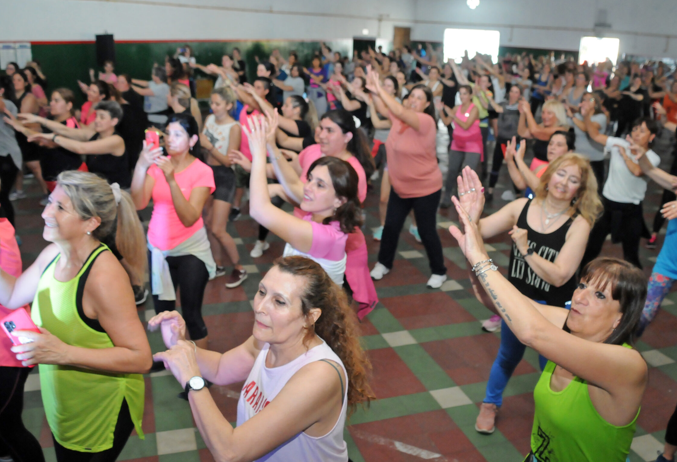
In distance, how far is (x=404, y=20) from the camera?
23.5 meters

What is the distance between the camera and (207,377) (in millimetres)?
1978

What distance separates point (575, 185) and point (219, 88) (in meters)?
3.21

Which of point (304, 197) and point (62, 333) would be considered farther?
point (304, 197)

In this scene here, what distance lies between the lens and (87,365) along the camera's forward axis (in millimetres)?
1830

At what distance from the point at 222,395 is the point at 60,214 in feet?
6.22

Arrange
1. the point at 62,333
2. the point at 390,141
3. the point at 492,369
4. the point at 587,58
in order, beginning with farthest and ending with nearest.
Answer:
1. the point at 587,58
2. the point at 390,141
3. the point at 492,369
4. the point at 62,333

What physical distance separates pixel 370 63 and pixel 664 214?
38.8 feet

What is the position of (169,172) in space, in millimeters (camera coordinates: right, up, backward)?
(-893, 308, -2845)

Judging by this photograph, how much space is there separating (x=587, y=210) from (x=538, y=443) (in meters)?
1.40

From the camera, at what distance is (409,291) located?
16.3 feet

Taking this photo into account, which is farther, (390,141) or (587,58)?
(587,58)

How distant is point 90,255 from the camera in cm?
196

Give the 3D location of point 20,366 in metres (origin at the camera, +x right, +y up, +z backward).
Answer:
(-1.39, -0.59, -2.35)

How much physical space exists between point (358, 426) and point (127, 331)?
1.73 metres

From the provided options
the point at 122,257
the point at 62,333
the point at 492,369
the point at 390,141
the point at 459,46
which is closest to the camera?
the point at 62,333

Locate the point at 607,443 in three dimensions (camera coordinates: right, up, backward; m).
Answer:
(0.88, -0.70, -1.79)

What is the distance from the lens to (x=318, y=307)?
1721 mm

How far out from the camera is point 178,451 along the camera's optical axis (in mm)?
2949

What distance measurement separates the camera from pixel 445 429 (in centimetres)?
320

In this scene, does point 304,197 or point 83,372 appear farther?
point 304,197

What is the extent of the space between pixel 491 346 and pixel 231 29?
13.7m

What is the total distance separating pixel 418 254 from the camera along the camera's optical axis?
582 centimetres
